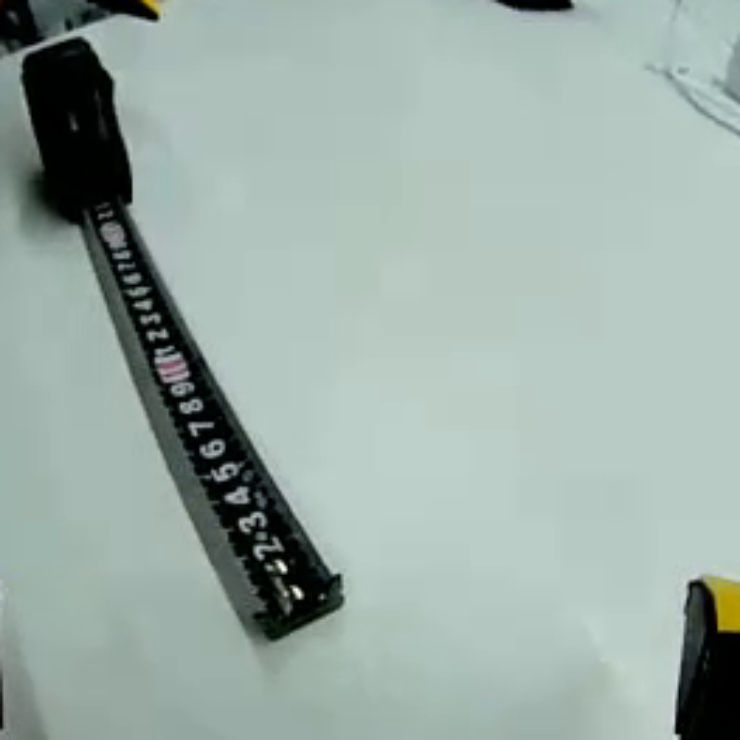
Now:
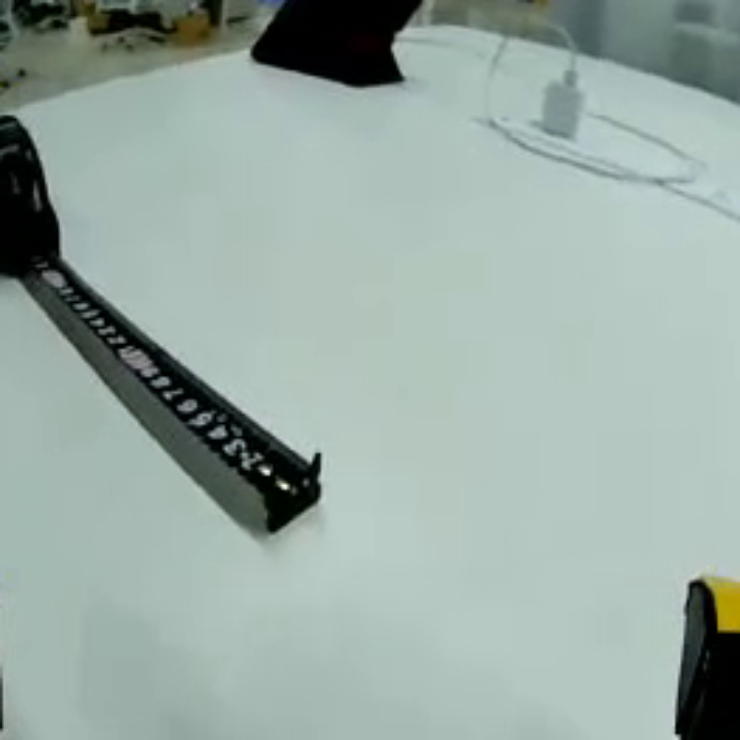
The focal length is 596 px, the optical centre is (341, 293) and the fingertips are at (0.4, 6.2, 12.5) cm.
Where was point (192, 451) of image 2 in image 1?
[194, 471]
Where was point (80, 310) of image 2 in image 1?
[128, 285]
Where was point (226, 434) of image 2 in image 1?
[227, 457]
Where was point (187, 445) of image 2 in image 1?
[189, 464]
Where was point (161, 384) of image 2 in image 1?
[191, 398]
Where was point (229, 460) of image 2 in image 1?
[224, 487]
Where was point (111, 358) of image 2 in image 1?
[145, 352]
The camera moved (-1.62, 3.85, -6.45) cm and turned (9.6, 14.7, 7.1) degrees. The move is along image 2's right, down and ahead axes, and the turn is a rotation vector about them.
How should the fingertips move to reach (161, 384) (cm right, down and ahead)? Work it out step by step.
In image 1: (191, 398)
Lens distortion: small
With the camera's turn undone = (191, 398) rotated by (-9.6, -14.7, -7.1) degrees = (24, 555)
Parallax in y = 555 - 384 = 171 px
Pixels from centre = 555 - 293 = 262 px
Depth = (focal length * move down - pixels from centre * move ahead) / parallax = (596 * 3.85 - 262 * (-6.45)) / 171 = (2294.6 - (-1689.9)) / 171 = 3984.5 / 171 = 23.3 cm
Right of the camera: about -7.3 cm
Down from the camera: about 3.7 cm
Offset = (right, down, depth) - fingertips = (-7.3, 3.7, 23.3) - (0.4, 6.2, 12.5) = (-7.7, -2.5, 10.8) cm
If I closed now, would that point be between the fingertips? no
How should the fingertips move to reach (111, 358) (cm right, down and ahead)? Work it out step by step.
In image 1: (145, 352)
Lens distortion: small
With the camera's turn undone = (145, 352) rotated by (-9.6, -14.7, -7.1) degrees = (-39, 510)
Parallax in y = 510 - 358 = 152 px
Pixels from centre = 510 - 293 = 217 px
Depth = (focal length * move down - pixels from centre * move ahead) / parallax = (596 * 3.85 - 217 * (-6.45)) / 152 = (2294.6 - (-1399.65)) / 152 = 3694.25 / 152 = 24.3 cm
Right of the camera: about -10.0 cm
Down from the camera: about 2.8 cm
Offset = (right, down, depth) - fingertips = (-10.0, 2.8, 24.3) - (0.4, 6.2, 12.5) = (-10.4, -3.4, 11.8) cm
If I closed now, would that point be between the fingertips? no
